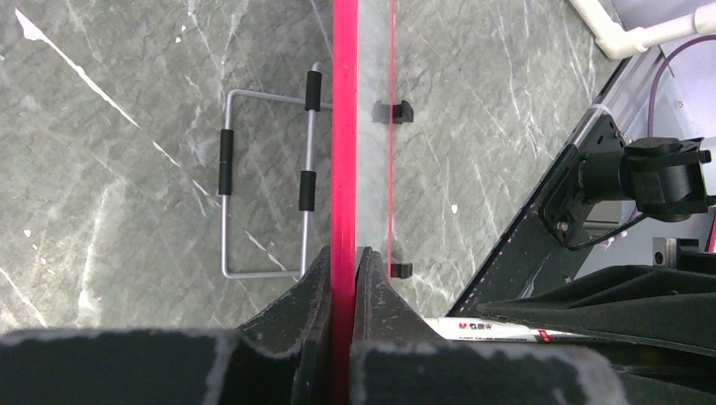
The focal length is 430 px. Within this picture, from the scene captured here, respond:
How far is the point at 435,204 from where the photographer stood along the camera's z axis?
0.450 metres

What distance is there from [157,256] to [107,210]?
4.8cm

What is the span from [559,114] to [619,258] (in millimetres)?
237

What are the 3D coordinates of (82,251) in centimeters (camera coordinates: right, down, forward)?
(-19.3, 3.4, 30.2)

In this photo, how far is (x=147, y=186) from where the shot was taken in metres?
0.322

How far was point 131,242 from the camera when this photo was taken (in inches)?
12.44

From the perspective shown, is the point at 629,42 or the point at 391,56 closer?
the point at 391,56

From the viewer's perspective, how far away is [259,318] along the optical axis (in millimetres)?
88

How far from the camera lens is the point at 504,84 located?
1.644 feet

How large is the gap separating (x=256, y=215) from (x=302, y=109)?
0.103m

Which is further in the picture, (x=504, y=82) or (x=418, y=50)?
(x=504, y=82)

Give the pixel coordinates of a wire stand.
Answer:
[225,149]

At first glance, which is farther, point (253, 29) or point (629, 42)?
point (629, 42)

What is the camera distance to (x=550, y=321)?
0.574 ft

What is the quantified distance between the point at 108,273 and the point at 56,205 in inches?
2.25

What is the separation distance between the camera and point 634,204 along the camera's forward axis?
0.590 m

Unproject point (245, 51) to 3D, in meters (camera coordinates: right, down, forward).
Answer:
(-0.093, -0.125, 0.358)

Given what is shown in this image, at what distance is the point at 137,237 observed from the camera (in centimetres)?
31.8
